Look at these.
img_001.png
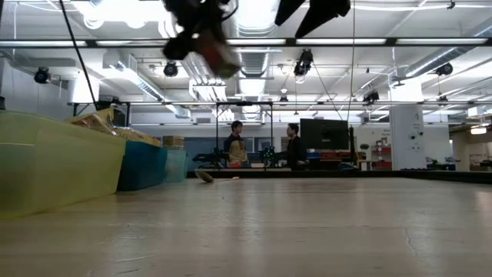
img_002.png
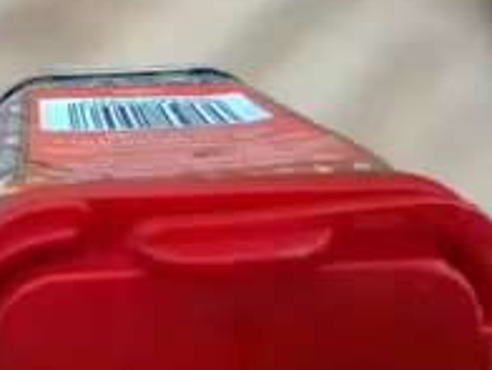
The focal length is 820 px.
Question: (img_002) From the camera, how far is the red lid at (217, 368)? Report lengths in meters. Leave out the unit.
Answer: 0.062

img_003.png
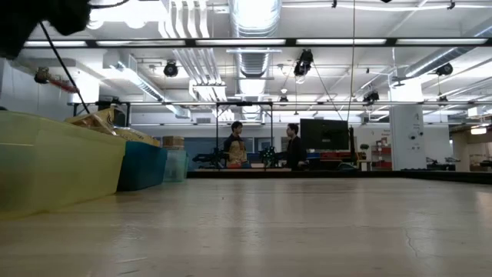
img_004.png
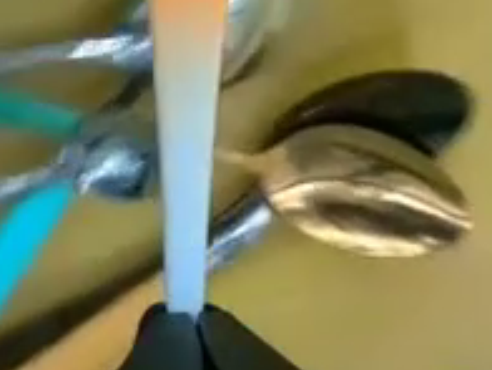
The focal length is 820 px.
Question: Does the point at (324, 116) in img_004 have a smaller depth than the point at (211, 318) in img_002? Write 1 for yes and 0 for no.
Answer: 0

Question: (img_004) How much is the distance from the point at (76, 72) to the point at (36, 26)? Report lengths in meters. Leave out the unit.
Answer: 0.018

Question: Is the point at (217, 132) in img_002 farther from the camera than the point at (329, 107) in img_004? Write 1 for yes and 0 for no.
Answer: 0

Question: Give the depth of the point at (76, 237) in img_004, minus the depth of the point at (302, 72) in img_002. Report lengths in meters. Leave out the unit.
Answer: -0.225

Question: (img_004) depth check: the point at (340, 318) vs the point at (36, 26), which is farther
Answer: point at (340, 318)

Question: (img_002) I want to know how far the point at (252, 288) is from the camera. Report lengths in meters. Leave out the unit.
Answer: 0.061

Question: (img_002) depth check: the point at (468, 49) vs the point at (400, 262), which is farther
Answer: point at (468, 49)

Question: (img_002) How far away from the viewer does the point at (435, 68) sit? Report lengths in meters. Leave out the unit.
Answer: 0.586

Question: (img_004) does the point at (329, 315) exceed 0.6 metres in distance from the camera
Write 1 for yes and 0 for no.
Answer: 0

